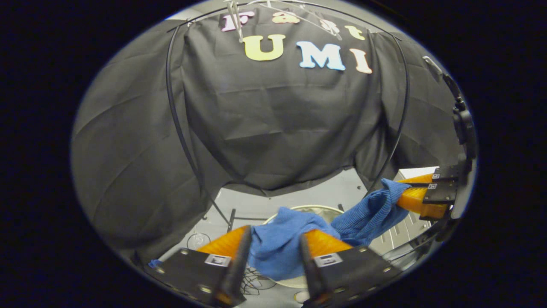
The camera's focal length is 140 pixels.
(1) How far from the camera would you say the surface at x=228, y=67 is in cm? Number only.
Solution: 70.1
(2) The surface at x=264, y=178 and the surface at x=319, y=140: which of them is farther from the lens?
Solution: surface at x=264, y=178
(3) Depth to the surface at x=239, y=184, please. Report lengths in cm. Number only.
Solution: 114.5
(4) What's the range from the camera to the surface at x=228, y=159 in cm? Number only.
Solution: 101.5
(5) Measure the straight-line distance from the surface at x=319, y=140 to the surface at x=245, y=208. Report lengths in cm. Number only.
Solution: 78.9
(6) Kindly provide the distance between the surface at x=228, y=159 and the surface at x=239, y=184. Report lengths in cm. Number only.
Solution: 28.5
